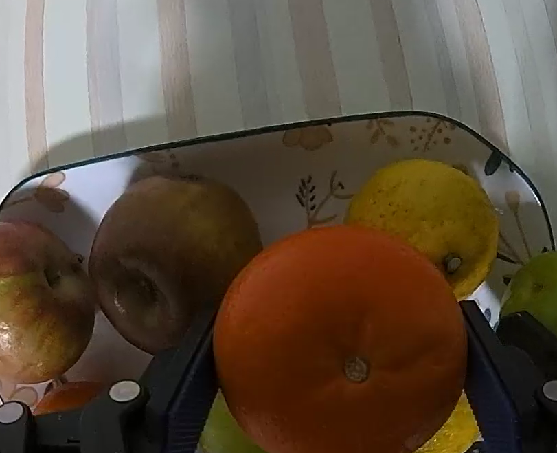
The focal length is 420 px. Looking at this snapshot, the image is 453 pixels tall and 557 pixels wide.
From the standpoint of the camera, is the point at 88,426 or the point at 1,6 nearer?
the point at 88,426

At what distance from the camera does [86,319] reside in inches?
6.18

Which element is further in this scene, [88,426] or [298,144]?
[298,144]

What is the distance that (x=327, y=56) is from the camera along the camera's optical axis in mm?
181

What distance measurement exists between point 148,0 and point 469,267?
0.186 metres

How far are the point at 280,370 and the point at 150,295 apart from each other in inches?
2.27

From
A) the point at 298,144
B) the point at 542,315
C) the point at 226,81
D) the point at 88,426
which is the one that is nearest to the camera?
the point at 88,426

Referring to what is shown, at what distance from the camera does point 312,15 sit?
0.179 meters

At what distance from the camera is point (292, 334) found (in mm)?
86

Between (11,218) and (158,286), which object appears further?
(11,218)

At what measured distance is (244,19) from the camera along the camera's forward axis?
0.180 metres

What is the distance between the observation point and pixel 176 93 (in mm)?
184

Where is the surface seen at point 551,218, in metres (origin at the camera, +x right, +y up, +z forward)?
(0.142, 0.002, 0.187)

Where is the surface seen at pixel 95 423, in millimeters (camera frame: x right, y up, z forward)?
(-36, -38, 70)

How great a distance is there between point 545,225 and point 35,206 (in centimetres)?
22.8

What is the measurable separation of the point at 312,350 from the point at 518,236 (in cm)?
13.1

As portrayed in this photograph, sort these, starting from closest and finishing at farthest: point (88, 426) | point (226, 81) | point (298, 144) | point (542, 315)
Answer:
point (88, 426)
point (542, 315)
point (298, 144)
point (226, 81)

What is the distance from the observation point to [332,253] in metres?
0.094

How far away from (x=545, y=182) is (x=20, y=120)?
276 mm

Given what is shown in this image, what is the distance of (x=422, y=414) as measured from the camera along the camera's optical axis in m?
0.087

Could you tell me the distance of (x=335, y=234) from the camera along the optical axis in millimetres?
99

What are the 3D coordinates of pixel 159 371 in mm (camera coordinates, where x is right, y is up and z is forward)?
(-28, -33, 90)

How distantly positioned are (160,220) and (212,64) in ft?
0.298
